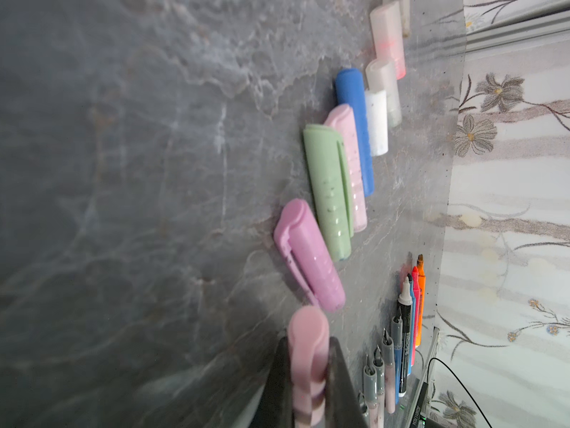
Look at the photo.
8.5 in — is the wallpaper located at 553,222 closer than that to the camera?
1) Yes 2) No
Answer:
2) No
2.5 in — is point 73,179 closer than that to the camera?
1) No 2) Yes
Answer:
2) Yes
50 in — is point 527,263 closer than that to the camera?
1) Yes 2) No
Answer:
1) Yes
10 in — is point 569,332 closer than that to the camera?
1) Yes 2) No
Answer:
2) No
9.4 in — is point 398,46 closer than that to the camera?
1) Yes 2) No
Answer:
1) Yes
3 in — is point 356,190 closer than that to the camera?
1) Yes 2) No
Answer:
2) No
